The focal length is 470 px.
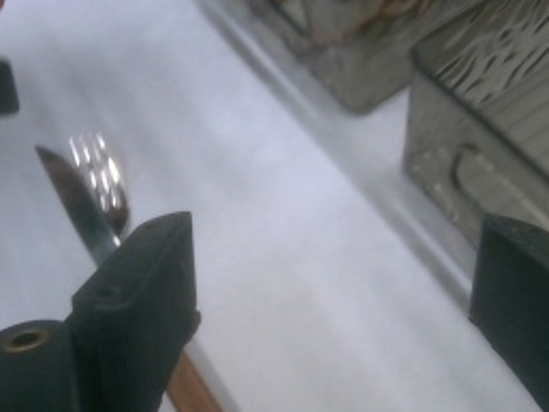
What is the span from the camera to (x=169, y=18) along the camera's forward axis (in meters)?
0.30

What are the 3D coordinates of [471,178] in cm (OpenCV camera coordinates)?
(7.4, -1.0, 17.3)

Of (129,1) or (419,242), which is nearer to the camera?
(419,242)

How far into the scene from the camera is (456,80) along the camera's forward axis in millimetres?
197

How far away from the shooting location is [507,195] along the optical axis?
15.8cm

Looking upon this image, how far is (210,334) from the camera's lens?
20.9cm

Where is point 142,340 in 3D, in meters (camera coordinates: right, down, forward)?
(-0.020, 0.020, 0.070)

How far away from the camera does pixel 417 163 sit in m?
0.21

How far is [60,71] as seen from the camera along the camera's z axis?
29.7 cm

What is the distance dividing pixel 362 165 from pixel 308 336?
88 millimetres

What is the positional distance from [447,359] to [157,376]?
14.8 cm

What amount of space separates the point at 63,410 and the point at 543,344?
73 mm

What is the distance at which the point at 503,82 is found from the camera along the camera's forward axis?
0.23 metres

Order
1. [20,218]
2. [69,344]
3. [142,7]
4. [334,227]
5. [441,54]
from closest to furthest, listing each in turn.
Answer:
1. [69,344]
2. [441,54]
3. [334,227]
4. [20,218]
5. [142,7]

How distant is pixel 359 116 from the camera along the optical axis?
24.6 centimetres

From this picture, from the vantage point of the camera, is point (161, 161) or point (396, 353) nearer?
point (396, 353)

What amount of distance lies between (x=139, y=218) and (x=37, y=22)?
178mm

